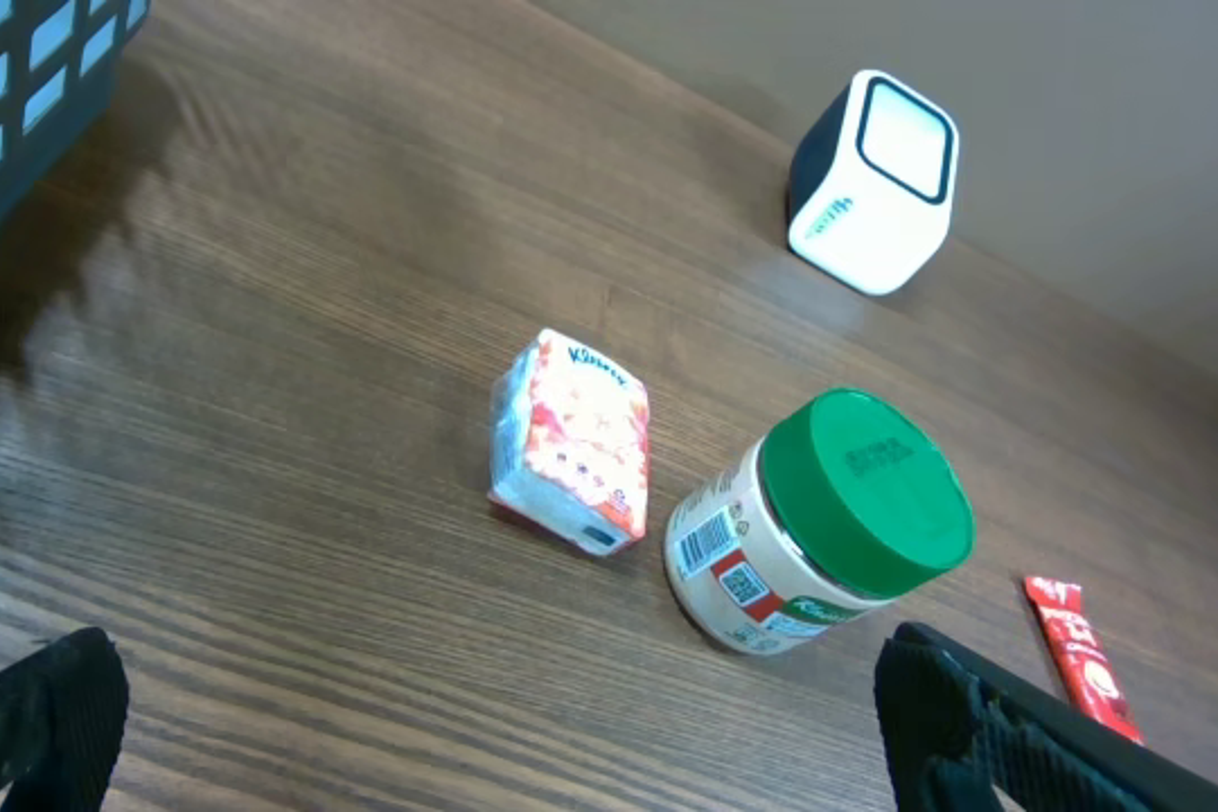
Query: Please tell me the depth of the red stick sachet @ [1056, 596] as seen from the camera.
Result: Its depth is about 36.7 cm.
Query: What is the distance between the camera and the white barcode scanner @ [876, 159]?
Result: Estimated at 45.2 cm.
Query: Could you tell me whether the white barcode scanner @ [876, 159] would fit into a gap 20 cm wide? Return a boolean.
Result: True
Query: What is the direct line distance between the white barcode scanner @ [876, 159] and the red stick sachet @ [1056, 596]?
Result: About 26.9 cm apart.
